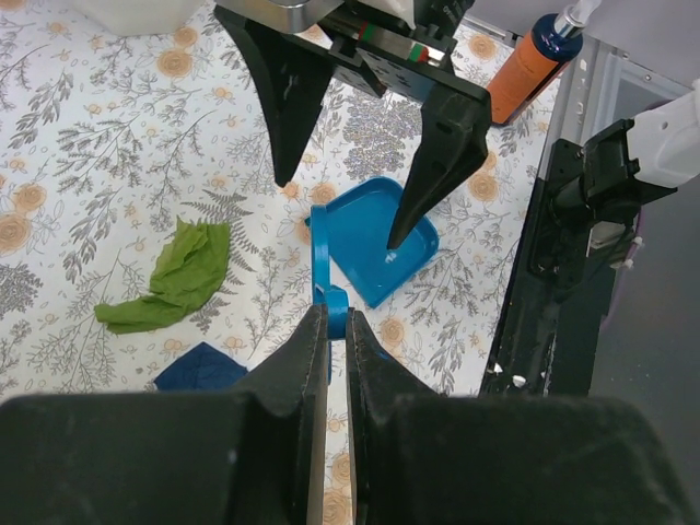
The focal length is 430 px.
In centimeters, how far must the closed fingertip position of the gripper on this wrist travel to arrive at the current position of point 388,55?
11.3

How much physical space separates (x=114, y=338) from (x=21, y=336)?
8.5 centimetres

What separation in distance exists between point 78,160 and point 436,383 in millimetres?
458

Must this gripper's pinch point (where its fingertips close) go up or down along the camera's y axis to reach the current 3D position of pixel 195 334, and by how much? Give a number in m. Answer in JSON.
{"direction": "down", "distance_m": 0.051}

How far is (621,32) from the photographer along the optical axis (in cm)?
61.3

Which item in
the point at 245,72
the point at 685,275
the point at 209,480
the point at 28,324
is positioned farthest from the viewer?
the point at 685,275

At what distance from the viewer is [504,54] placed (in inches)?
23.65

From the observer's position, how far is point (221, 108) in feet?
1.656

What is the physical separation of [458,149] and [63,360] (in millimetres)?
413

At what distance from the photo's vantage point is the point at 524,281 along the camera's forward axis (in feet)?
1.695

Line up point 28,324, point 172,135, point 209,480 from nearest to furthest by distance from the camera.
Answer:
point 209,480 → point 28,324 → point 172,135

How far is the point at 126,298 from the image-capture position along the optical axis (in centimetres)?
43.4

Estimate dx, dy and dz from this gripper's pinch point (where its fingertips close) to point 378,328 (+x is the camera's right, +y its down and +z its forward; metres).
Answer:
(0.042, 0.050, 0.321)

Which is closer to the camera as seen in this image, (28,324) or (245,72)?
(28,324)

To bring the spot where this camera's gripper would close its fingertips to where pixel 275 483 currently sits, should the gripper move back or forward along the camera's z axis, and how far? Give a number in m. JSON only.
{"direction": "back", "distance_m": 0.093}

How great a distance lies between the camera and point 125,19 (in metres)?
0.483

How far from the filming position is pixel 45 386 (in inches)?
15.80

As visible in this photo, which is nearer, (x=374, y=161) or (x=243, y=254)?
(x=243, y=254)

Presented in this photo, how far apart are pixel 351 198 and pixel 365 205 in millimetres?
19

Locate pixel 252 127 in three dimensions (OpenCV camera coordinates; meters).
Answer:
(-0.105, -0.164, 0.505)

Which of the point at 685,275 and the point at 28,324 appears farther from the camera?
the point at 685,275

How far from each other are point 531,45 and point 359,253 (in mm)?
288

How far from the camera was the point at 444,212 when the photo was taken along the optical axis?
52.0 cm

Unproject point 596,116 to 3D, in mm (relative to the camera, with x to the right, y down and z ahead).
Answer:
(363, -213, 603)

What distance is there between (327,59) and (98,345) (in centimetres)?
35.0

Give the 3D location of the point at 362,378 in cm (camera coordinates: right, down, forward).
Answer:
(0.4, 2.3, 8.6)

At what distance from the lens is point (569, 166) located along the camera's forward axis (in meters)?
0.561
